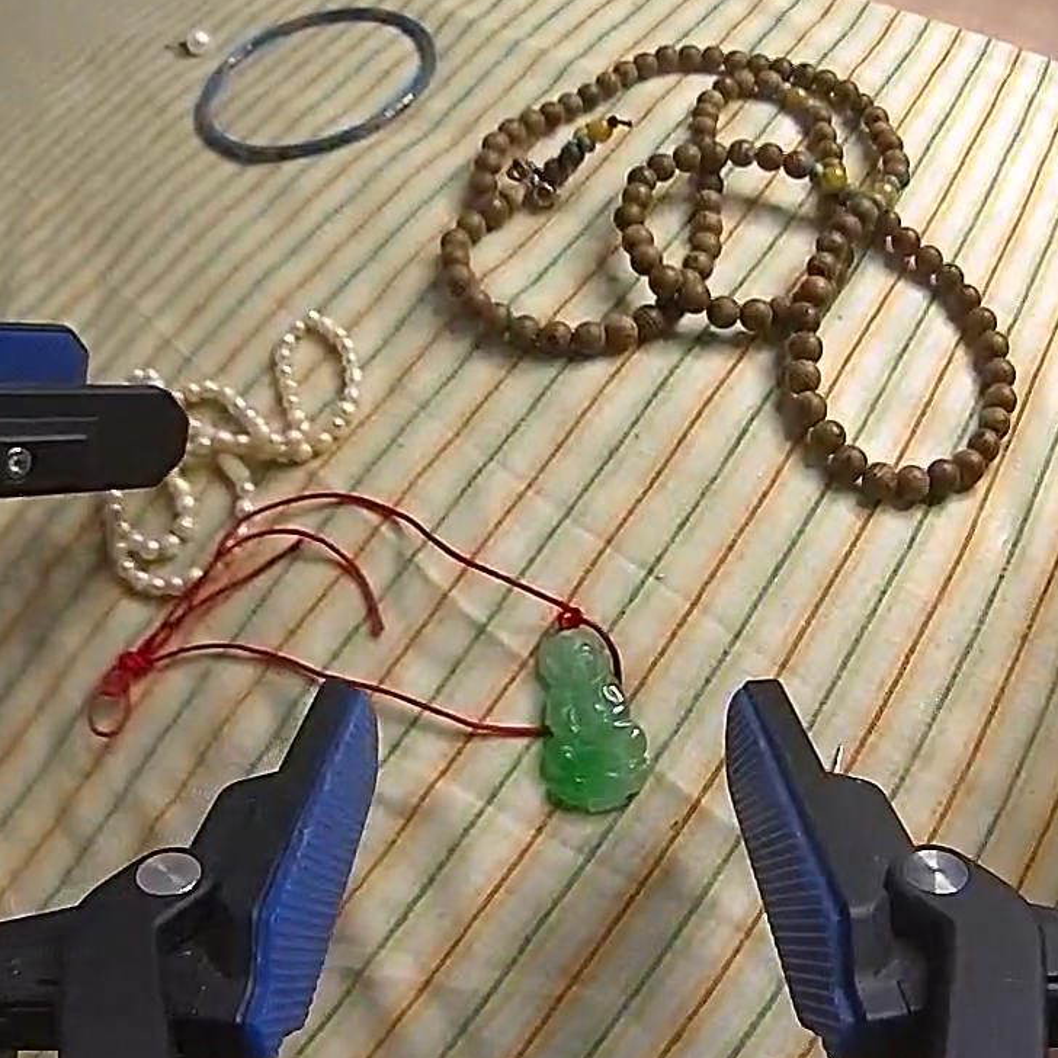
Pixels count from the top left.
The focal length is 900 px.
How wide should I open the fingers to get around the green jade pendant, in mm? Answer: 14 mm
